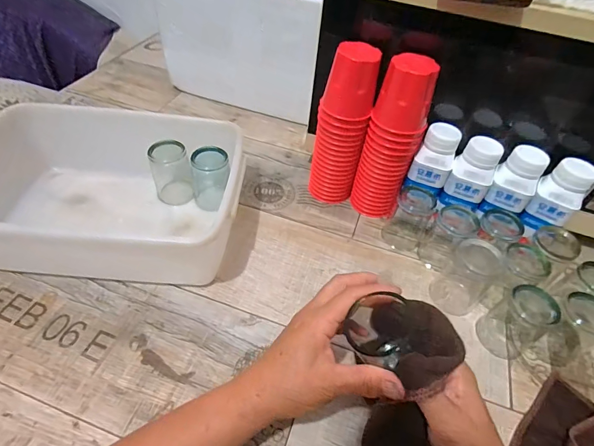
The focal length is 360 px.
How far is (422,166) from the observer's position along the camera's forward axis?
449mm

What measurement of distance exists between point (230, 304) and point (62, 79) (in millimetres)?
795

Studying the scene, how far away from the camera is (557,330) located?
16.28 inches

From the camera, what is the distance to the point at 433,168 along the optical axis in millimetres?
444

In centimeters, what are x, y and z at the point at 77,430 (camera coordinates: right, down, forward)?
(-19.2, 18.1, 31.4)

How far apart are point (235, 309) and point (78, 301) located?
0.170 metres

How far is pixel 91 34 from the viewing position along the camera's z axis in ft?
2.727

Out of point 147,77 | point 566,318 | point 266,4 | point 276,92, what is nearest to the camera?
point 566,318

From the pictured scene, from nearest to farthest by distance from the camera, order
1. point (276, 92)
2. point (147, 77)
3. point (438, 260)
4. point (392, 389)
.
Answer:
point (392, 389) < point (438, 260) < point (276, 92) < point (147, 77)

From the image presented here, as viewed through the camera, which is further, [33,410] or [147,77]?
[147,77]

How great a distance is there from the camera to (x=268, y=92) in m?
0.638

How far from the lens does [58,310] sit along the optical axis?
1.260 feet

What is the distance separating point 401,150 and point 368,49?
0.120 metres

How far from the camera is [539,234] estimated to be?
43.1 cm

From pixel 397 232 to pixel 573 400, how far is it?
0.837 ft

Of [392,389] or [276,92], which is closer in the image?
[392,389]

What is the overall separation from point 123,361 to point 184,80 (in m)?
0.517

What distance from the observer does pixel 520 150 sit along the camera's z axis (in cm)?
41.9

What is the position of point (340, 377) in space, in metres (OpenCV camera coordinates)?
(0.032, 0.111, 0.260)

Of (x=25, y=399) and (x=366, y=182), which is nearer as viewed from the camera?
(x=25, y=399)

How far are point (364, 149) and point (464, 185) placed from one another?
0.130 m

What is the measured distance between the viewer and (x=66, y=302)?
1.280ft

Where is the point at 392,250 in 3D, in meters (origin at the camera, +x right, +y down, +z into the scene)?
(0.127, 0.037, 0.478)
